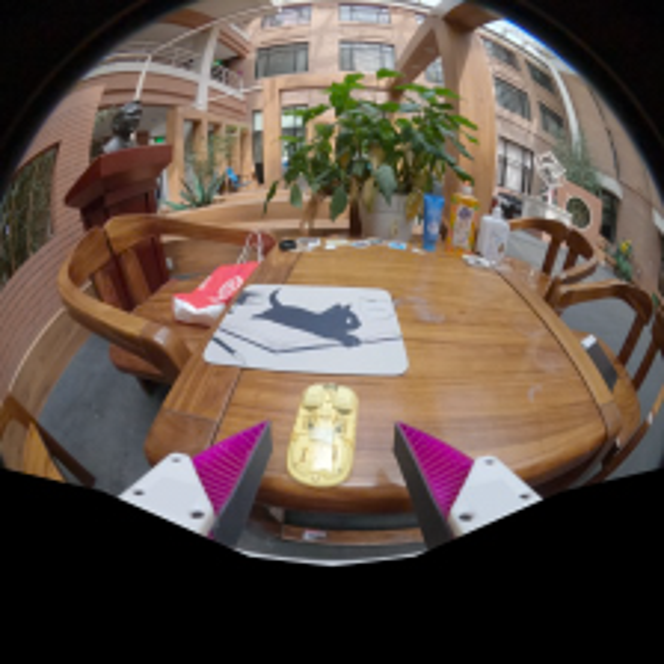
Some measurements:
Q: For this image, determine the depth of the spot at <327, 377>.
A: 290 mm
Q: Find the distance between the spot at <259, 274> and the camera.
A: 510 mm
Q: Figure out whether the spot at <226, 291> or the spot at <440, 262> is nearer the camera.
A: the spot at <440, 262>
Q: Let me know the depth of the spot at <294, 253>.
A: 608 mm
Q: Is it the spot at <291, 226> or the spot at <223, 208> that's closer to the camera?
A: the spot at <291, 226>
